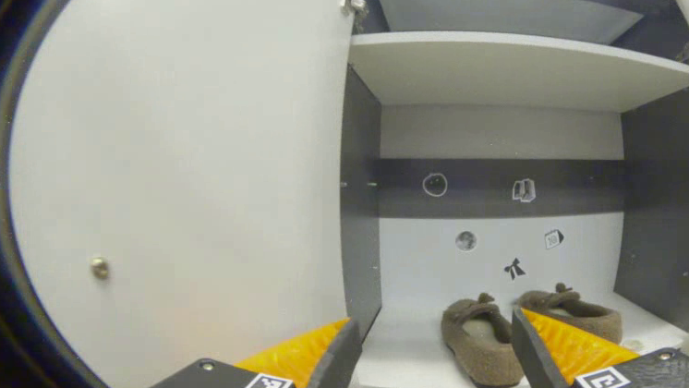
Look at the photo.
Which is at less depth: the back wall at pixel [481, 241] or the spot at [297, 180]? the spot at [297, 180]
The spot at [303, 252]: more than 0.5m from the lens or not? nope
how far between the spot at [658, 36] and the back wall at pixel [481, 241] about 0.578m
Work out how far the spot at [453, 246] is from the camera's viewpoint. about 0.540m
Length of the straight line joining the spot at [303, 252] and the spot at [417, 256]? about 0.377m
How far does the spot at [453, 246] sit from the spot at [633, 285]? about 0.414m
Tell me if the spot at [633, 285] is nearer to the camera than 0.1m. nope
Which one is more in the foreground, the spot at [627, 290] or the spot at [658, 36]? the spot at [658, 36]
